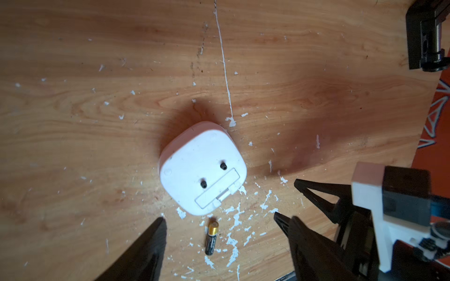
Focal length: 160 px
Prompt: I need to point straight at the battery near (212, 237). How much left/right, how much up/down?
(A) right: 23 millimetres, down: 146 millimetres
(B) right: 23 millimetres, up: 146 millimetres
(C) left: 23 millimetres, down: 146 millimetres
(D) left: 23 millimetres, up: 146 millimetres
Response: (C) left: 23 millimetres, down: 146 millimetres

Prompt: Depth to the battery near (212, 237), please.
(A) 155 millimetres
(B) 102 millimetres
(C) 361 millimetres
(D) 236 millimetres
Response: (D) 236 millimetres

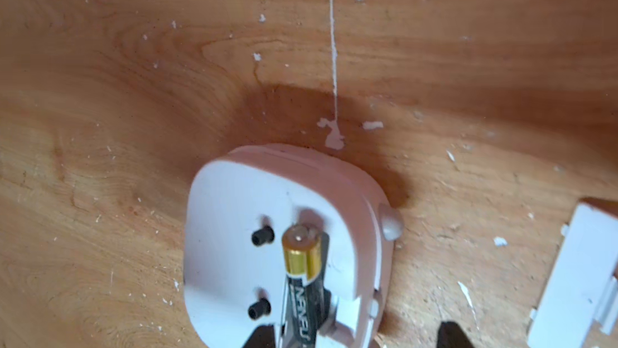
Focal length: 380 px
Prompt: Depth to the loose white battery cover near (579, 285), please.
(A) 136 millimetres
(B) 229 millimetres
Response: (A) 136 millimetres

